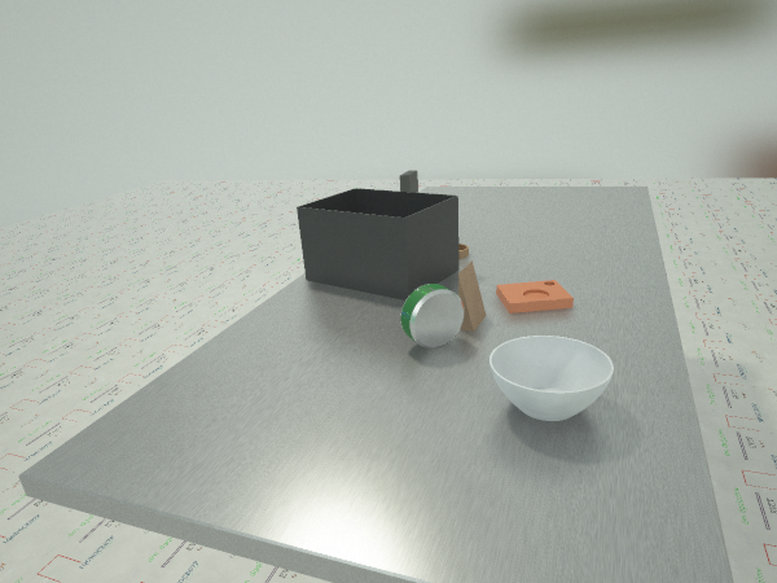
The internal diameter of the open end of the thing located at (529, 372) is 12 cm.
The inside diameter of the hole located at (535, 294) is 4 cm.
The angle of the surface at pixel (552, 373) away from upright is 38 degrees.
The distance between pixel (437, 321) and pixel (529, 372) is 15 cm.
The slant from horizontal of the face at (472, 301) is 77 degrees.
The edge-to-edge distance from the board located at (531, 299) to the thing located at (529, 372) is 19 cm.
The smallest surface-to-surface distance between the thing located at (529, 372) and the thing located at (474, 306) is 15 cm.
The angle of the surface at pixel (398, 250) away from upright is 0 degrees.
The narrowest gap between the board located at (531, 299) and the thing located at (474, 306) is 4 cm.
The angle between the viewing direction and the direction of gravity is 69 degrees.
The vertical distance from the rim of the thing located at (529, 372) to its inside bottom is 5 cm.
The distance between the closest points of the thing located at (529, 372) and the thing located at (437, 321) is 12 cm.
